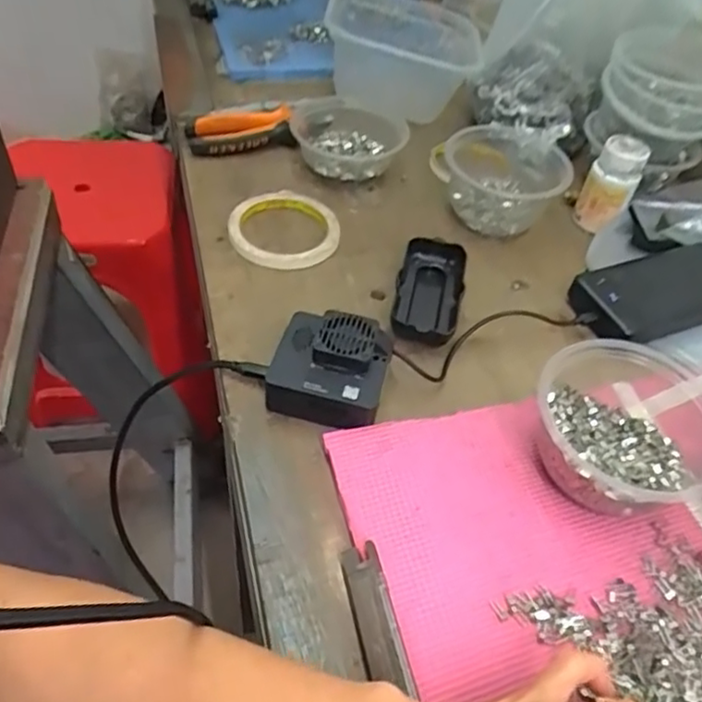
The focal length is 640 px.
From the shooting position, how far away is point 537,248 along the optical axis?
584 millimetres

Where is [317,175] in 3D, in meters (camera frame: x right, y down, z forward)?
(-0.033, -0.171, 0.622)

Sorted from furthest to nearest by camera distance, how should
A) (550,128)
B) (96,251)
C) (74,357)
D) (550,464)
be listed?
(96,251) > (74,357) > (550,128) > (550,464)

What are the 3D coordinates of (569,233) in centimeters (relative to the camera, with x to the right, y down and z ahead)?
(20.4, -11.0, 59.8)

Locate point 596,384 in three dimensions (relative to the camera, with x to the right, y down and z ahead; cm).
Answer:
(18.4, 2.5, 48.0)

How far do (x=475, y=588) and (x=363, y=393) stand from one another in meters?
0.138

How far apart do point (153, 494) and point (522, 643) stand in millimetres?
923

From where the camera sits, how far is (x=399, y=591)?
1.189 ft

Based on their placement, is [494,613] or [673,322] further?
[673,322]

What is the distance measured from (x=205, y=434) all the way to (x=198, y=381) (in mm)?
139

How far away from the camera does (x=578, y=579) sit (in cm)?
37.4

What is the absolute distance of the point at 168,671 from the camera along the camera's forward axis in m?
0.278

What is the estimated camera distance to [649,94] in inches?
24.17

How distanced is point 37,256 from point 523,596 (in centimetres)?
50.2

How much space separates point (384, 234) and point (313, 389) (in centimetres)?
20.3

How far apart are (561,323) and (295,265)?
0.223 m

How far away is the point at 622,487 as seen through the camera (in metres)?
0.371

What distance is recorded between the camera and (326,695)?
272 mm

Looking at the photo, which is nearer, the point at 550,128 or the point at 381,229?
the point at 381,229

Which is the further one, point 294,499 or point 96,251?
point 96,251

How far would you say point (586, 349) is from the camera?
16.45 inches

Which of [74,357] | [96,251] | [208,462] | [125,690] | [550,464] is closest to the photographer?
[125,690]

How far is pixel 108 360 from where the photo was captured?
0.871 metres
